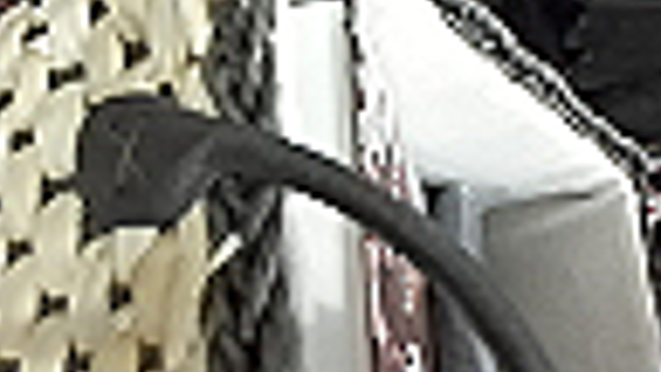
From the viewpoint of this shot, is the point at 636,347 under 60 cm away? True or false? true
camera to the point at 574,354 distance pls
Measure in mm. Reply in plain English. Seen from the camera, the point at 574,354 lies at a depth of 423 mm.
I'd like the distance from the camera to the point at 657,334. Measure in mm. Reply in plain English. The point at 657,334 is at a depth of 397 mm.
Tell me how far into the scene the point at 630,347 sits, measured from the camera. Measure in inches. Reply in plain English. In camera coordinates, the point at 630,347 has a depth of 15.9 in.
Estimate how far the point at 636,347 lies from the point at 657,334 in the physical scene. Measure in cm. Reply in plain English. The vector from the point at 657,334 to the point at 636,347 has a length of 1.7 cm.
